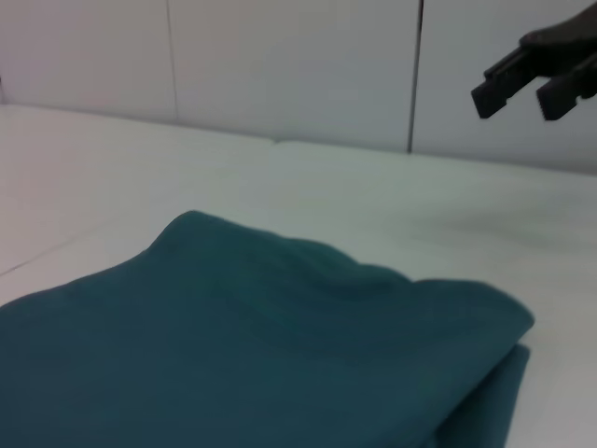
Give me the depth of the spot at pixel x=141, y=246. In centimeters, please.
~49.8 cm
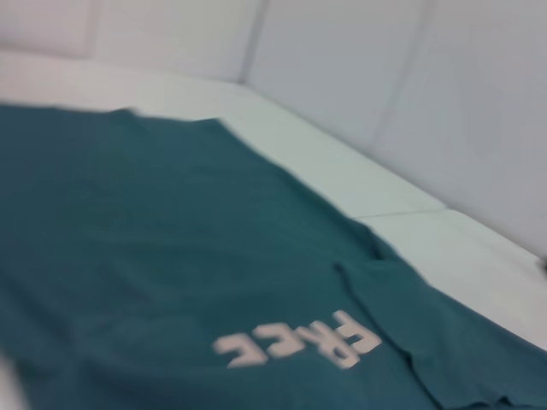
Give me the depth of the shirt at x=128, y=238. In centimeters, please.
~46.3 cm
